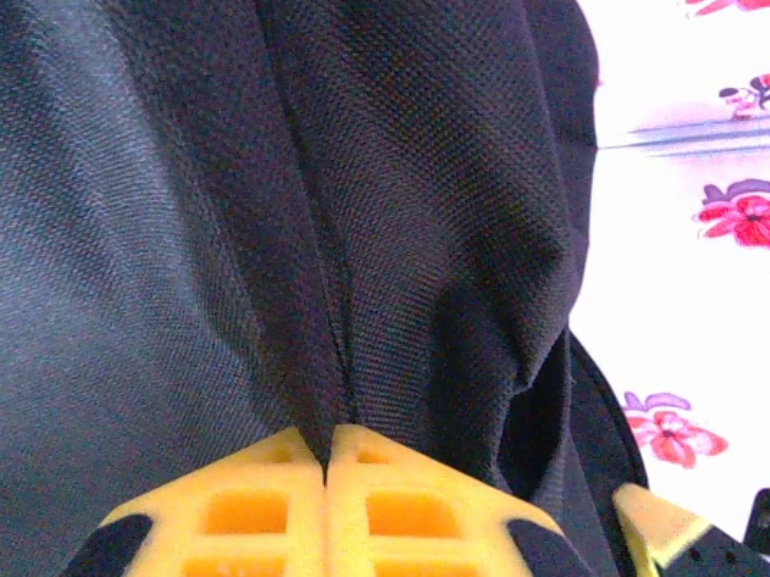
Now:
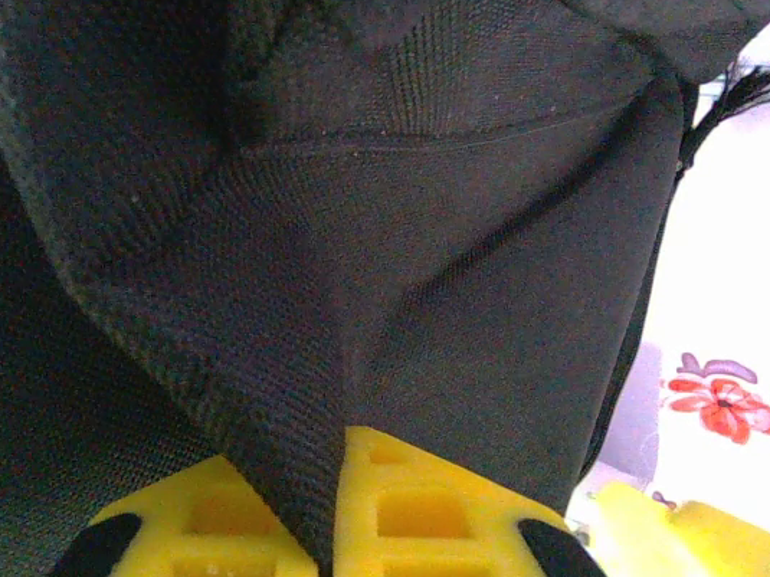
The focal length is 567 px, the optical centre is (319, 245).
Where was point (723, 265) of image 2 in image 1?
[640, 306]
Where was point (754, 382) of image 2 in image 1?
[689, 408]
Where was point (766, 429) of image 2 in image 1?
[708, 451]
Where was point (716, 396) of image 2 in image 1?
[660, 427]
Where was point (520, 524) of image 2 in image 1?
on the gripper
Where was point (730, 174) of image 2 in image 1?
[629, 225]
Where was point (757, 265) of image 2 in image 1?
[668, 302]
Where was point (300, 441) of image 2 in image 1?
on the gripper
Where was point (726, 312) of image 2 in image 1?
[652, 349]
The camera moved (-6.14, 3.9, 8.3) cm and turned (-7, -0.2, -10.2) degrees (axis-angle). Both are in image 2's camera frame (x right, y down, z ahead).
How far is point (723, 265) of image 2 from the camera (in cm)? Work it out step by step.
Same point in image 1: (640, 306)
Lens distortion: small
Without the rotation = (640, 306) rotated by (7, 0.2, 10.2) degrees = (629, 292)
Shift in x = 629 − 723 = -94 px
Pixels from centre = 629 − 319 = 310 px
Depth = (focal length × move right − pixels from centre × move ahead) ÷ shift = (567 × (-6.14) − 310 × 8.3) ÷ (-94) = (-3481.38 − 2573) ÷ (-94) = -6054.38 ÷ (-94) = 64.4 cm
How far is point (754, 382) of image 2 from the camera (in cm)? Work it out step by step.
Same point in image 1: (689, 408)
Lens distortion: small
Without the rotation = (689, 408) rotated by (7, 0.2, 10.2) degrees = (652, 396)
Shift in x = 652 − 754 = -102 px
Pixels from centre = 652 − 319 = 333 px
Depth = (focal length × move right − pixels from centre × move ahead) ÷ shift = (567 × (-6.14) − 333 × 8.3) ÷ (-102) = (-3481.38 − 2763.9) ÷ (-102) = -6245.28 ÷ (-102) = 61.2 cm
